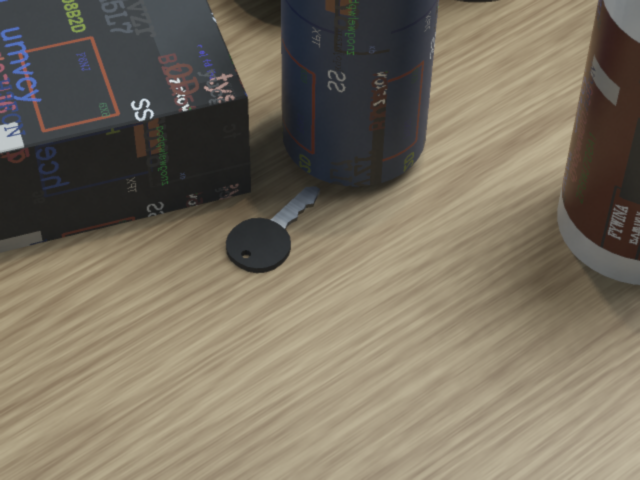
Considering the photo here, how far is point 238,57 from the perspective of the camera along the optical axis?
70.8cm

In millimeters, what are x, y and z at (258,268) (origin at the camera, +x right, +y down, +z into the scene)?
(-24, 11, 628)

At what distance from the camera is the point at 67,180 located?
615mm

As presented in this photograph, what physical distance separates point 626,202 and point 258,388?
15.4 cm

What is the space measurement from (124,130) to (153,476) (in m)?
0.132

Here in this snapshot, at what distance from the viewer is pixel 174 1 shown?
646 mm

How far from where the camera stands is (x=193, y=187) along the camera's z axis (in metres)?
0.642

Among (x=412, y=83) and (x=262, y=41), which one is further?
(x=262, y=41)

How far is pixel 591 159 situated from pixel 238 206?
14.7 cm

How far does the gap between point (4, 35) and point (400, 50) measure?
0.160 m

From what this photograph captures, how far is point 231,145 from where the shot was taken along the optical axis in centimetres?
63.1

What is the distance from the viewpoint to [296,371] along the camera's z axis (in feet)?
1.971

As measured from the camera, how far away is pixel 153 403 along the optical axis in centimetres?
59.1

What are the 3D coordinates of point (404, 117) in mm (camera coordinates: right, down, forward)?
(33, -49, 630)

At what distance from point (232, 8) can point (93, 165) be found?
0.477 feet

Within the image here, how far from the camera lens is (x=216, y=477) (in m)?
0.571

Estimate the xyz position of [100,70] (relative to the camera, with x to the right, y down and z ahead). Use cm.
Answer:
(-8.6, -6.6, 62.0)

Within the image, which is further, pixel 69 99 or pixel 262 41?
pixel 262 41

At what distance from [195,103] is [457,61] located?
149mm

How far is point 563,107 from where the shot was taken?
0.690 m
